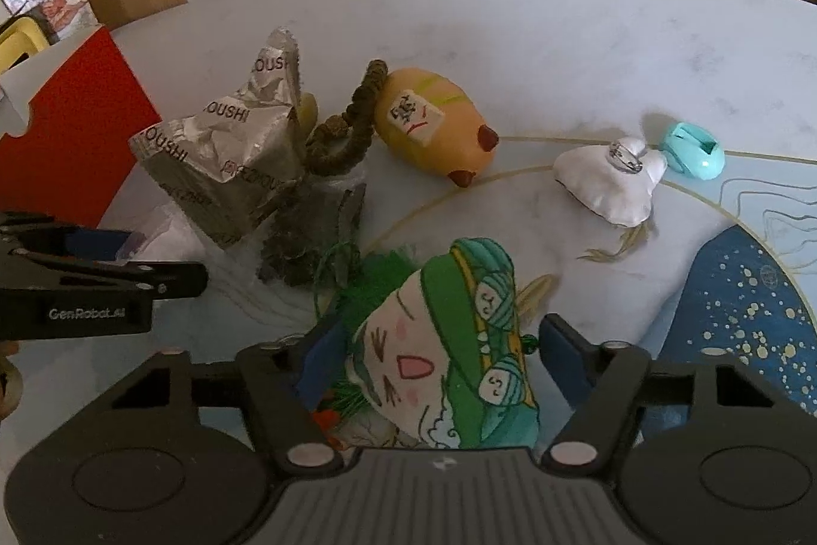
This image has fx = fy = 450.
**Question:** Which side of the frame should the arm head for if it wants to avoid the silver foil packet at 226,161: left or right?
**Answer:** right

**Question:** A guess about which side of the silver foil packet at 226,161 the yellow plush at 425,118 is on turned out incorrect. Which side was guessed, right or left?
**Answer:** left

